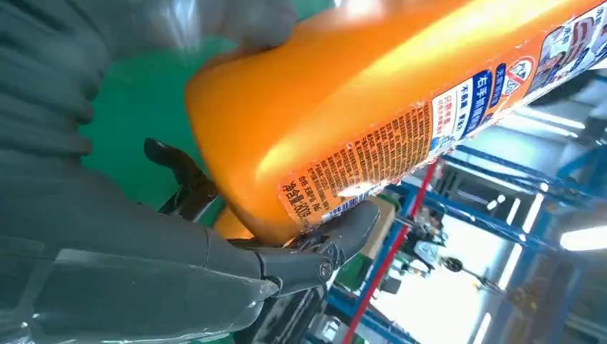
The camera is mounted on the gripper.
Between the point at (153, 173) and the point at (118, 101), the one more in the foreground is the point at (118, 101).
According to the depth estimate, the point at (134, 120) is 291 mm from the camera.
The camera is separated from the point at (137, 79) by 281 mm.
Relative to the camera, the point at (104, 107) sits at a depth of 264 mm.
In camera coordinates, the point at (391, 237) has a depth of 2473 mm.
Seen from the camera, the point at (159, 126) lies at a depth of 317 mm.
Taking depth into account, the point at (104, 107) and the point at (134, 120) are 30 mm apart.
